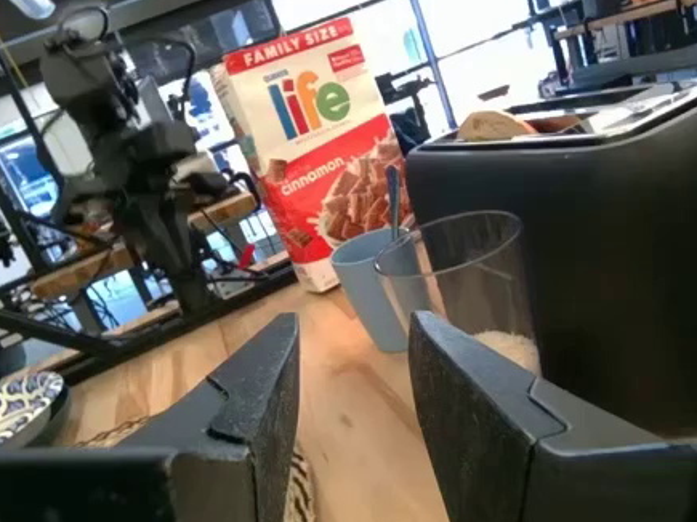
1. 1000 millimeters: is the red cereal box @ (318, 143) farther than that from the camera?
no
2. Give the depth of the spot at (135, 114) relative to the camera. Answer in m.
0.517 meters
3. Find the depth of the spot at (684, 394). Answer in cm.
28.3 centimeters
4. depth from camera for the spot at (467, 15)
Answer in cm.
431.8 centimeters
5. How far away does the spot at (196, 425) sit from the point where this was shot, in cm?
6.1 centimeters
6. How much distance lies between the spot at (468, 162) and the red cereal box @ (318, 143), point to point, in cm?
37.9 centimeters
